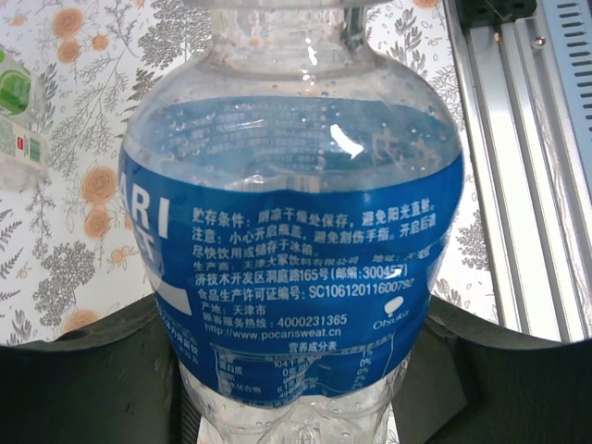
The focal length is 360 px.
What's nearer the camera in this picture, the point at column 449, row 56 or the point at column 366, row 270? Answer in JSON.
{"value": "point at column 366, row 270"}
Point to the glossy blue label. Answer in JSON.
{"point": [305, 268]}
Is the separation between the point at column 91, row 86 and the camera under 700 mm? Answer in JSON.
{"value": true}
